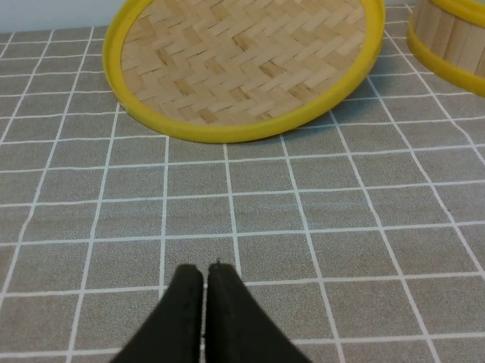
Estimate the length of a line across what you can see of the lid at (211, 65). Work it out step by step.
True size ≈ 24.2 cm
Edge pixels: (103, 65), (373, 65)
Apparent size = 373 - 103 = 270 px
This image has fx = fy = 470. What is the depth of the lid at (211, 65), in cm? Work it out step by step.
Depth = focal length × true size / apparent size = 470 × 24.2 / 270 = 42.1 cm
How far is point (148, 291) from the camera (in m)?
0.280
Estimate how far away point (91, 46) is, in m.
0.535
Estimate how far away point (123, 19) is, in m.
0.486
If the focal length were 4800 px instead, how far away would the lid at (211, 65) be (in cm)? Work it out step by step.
Depth = focal length × true size / apparent size = 4800 × 24.2 / 270 = 430.2 cm
